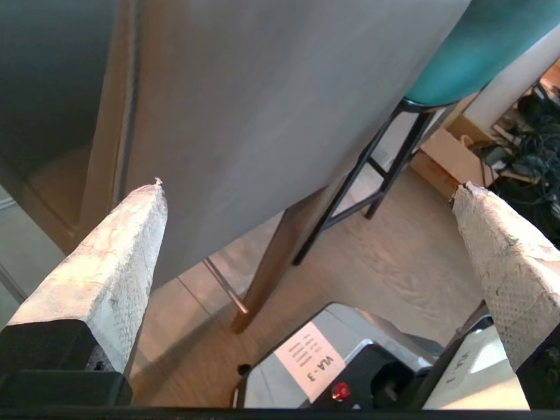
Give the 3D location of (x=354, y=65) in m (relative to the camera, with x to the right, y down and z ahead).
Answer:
(0.049, -0.096, 0.250)

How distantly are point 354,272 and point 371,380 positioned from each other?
533mm

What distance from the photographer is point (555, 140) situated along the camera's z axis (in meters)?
1.334

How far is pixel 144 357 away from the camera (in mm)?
765

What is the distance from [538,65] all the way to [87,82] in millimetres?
1740

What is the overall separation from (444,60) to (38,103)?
2.018ft

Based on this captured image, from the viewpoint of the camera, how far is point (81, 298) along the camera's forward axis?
0.277 ft

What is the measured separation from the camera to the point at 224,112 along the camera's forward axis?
0.610 ft

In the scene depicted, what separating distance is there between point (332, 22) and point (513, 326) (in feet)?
0.525

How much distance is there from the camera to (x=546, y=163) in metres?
1.291

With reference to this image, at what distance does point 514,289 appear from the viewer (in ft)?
0.311

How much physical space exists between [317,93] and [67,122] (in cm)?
26.7

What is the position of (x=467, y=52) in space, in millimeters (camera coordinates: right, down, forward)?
(319, -267, 638)

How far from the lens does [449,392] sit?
41.5cm

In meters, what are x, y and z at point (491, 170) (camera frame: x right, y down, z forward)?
(0.779, -0.147, 1.380)

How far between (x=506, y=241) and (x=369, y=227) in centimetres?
126.8

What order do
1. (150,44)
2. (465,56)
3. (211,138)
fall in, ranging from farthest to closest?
1. (465,56)
2. (211,138)
3. (150,44)

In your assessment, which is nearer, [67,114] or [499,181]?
[67,114]

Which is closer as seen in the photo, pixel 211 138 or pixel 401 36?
pixel 211 138

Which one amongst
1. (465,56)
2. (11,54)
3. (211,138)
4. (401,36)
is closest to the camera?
(211,138)

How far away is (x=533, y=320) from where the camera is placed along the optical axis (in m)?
0.087

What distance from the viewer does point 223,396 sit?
0.777 m

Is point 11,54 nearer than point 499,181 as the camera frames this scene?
Yes
